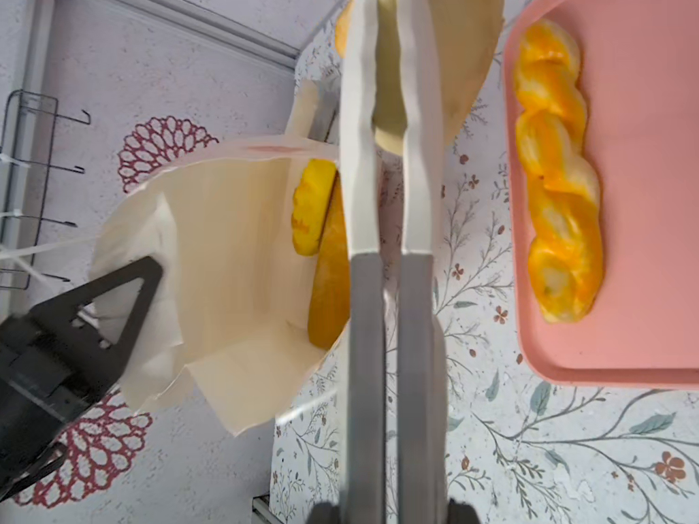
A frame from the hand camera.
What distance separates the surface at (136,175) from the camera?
roughly 0.75 m

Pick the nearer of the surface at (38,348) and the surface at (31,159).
the surface at (38,348)

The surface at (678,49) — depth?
roughly 0.25 m

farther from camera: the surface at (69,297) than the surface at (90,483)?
no

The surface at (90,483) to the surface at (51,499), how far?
roughly 0.04 m

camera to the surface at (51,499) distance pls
roughly 0.65 m

